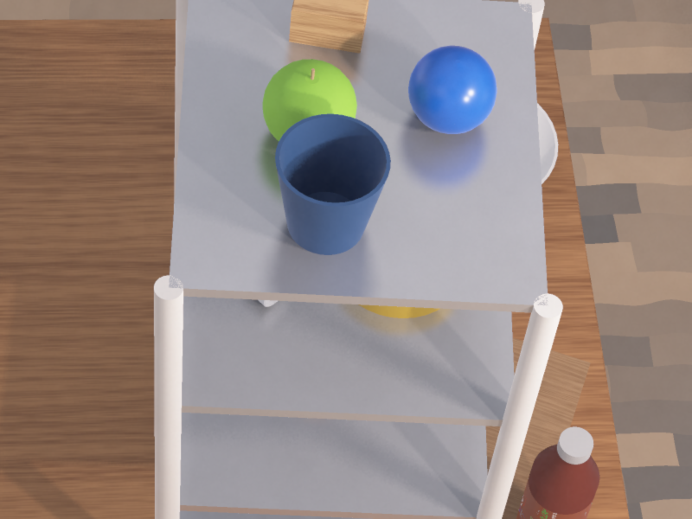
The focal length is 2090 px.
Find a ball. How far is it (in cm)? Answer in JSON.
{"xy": [452, 89], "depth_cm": 154.1}
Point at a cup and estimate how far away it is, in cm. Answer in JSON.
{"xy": [330, 175], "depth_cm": 153.5}
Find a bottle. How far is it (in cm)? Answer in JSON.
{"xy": [562, 479], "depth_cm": 183.1}
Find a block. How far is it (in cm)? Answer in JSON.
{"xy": [329, 23], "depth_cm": 160.7}
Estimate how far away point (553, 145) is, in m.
2.197
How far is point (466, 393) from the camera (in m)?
1.657
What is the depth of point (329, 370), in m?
1.659
